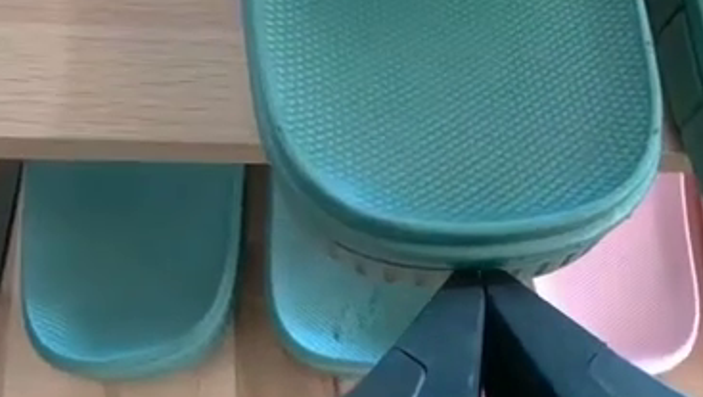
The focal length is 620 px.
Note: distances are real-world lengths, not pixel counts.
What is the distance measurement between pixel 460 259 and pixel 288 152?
3.2cm

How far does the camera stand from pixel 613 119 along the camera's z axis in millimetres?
99

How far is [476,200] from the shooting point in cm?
9.5

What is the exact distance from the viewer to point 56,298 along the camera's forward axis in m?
0.246

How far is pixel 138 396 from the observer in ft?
0.846

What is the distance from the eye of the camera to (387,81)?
0.337 ft

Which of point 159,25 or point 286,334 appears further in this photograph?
point 286,334

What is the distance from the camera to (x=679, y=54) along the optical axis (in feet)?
0.365

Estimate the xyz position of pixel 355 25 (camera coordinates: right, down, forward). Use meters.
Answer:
(0.001, -0.029, 0.106)

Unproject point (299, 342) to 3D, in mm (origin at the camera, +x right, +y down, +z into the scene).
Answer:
(-18, 53, 236)

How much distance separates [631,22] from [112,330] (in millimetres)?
209

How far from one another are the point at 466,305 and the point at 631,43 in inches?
2.22

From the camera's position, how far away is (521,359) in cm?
7.5

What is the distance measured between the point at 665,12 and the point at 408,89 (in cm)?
5.6

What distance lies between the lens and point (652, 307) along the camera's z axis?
0.819ft

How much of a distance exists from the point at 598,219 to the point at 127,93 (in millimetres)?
100

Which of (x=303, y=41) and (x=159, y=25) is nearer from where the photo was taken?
(x=303, y=41)

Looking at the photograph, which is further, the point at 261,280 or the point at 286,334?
the point at 261,280

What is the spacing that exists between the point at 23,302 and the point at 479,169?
8.32 inches

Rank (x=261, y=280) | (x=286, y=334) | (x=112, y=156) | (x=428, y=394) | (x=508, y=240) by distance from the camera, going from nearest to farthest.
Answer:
(x=428, y=394) < (x=508, y=240) < (x=112, y=156) < (x=286, y=334) < (x=261, y=280)

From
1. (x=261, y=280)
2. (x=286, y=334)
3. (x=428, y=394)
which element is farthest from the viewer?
(x=261, y=280)

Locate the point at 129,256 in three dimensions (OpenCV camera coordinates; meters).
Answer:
(-0.084, 0.022, 0.252)

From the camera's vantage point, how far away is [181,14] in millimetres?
146
